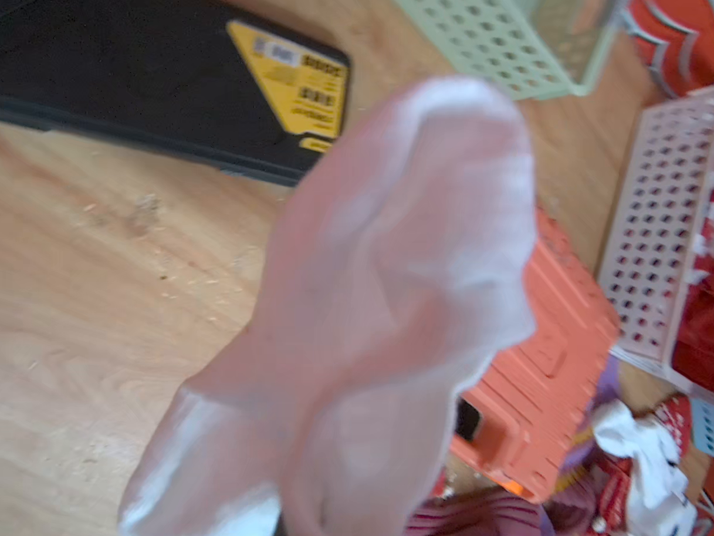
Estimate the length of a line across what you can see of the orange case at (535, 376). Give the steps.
True span ≈ 18.5 cm
Endpoints: (494, 480), (581, 264)
Span in the image = sqrt((581 - 494)^2 + (480 - 264)^2) = 233 px
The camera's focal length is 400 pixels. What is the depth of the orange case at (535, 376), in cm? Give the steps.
Depth = focal length * true span / span in the image = 400 * 18.5 / 233 = 31.8 cm
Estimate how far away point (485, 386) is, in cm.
30.1
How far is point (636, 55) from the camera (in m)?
0.46
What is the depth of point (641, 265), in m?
0.41
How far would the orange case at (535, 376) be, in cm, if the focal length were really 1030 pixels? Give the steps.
Depth = focal length * true span / span in the image = 1030 * 18.5 / 233 = 81.8 cm
